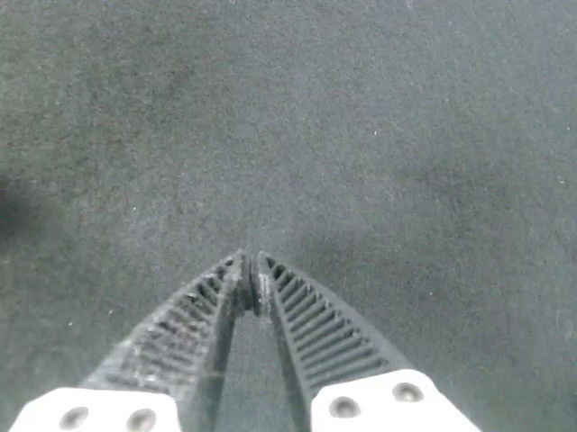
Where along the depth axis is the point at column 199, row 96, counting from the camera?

19.5 centimeters

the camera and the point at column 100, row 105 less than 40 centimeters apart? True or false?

True

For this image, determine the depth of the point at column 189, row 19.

20.7 centimeters

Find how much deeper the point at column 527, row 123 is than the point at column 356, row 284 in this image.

3.7 centimeters

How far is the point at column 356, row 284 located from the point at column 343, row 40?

12.8 centimeters

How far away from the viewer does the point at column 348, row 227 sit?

18.5 centimeters

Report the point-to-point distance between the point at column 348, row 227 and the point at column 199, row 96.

9.3 centimeters

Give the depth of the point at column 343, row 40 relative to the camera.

21.5 centimeters

